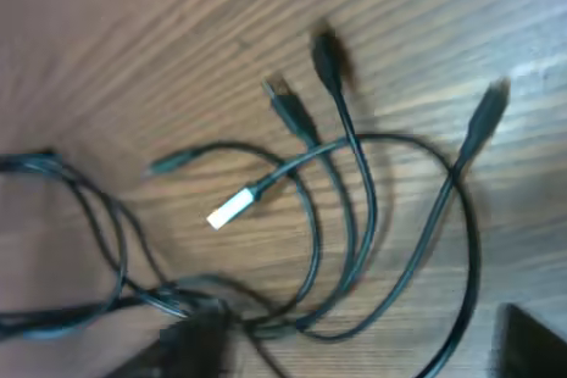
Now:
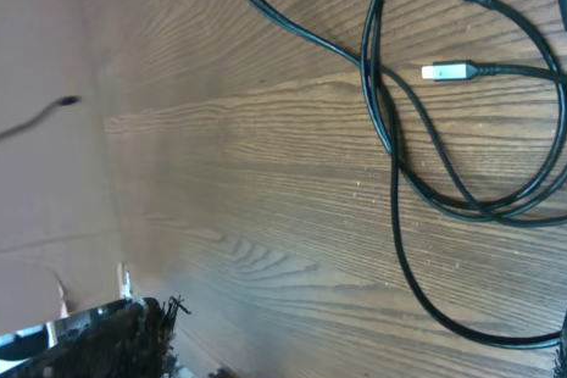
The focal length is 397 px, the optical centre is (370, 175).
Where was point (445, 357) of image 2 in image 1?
out of view
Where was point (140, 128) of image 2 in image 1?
out of view
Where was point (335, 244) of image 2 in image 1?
hidden
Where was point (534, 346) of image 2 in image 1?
out of view
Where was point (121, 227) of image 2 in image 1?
out of view
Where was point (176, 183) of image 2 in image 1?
out of view
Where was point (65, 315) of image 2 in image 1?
out of view
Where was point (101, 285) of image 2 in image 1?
out of view
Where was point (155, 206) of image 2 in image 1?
out of view
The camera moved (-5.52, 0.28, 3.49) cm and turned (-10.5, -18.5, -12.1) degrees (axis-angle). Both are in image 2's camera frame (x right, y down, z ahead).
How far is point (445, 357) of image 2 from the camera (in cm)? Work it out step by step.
Same point in image 1: out of view, so can't triangulate
Depth by eye ≈ 27.5 cm
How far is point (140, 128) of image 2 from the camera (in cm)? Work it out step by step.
Same point in image 1: out of view, so can't triangulate
Depth by eye ≈ 62.6 cm
